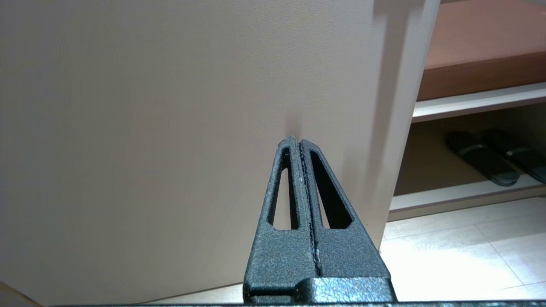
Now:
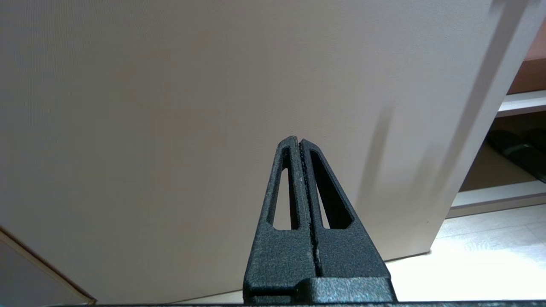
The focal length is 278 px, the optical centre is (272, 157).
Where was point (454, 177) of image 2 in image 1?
[383, 182]
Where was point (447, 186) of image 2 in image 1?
[378, 190]
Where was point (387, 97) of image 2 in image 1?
[290, 107]
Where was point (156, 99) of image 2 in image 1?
[55, 116]
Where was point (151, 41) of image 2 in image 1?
[35, 62]
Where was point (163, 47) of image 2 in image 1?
[49, 67]
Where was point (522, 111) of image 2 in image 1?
[453, 114]
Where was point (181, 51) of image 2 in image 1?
[68, 70]
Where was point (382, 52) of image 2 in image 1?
[273, 64]
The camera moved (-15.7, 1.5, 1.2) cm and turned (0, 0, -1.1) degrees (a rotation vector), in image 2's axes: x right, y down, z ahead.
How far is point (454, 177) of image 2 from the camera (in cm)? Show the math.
In image 1: (383, 182)
Lens distortion: small
Without the rotation = (383, 182) rotated by (0, 0, 1.1) degrees = (382, 184)
Parallax in x = 382 - 454 = -72 px
Pixels from centre = 382 - 272 = 110 px
Depth = (focal length * move right - pixels from centre * move ahead) / parallax = (278 * (-15.7) - 110 * 1.2) / (-72) = (-4364.6 - 132) / (-72) = -4496.6 / (-72) = 62.5 cm
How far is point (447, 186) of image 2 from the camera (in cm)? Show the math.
In image 1: (378, 190)
Lens distortion: small
Without the rotation = (378, 190) rotated by (0, 0, 1.1) degrees = (377, 192)
Parallax in x = 377 - 447 = -70 px
Pixels from centre = 377 - 272 = 105 px
Depth = (focal length * move right - pixels from centre * move ahead) / parallax = (278 * (-15.7) - 105 * 1.2) / (-70) = (-4364.6 - 126) / (-70) = -4490.6 / (-70) = 64.2 cm
